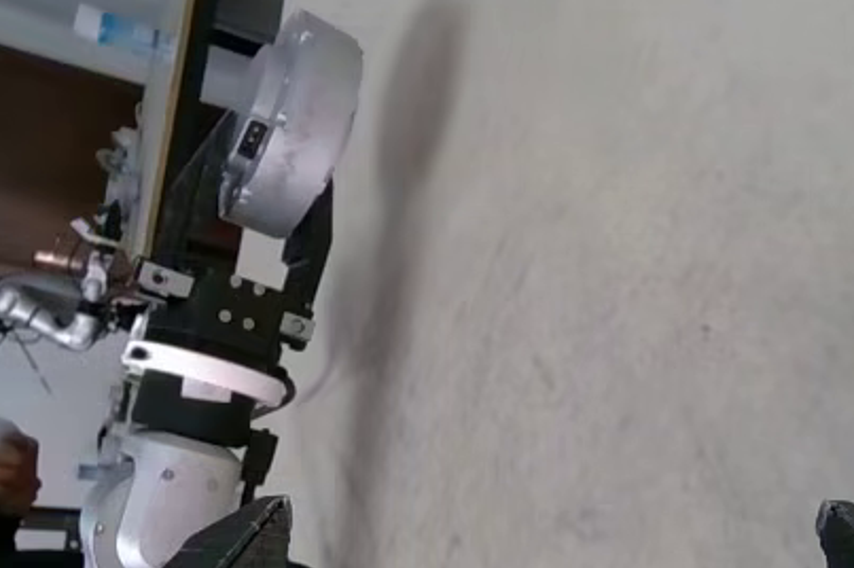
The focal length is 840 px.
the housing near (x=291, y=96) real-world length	3.4 inches
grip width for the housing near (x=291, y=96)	1.6 inches
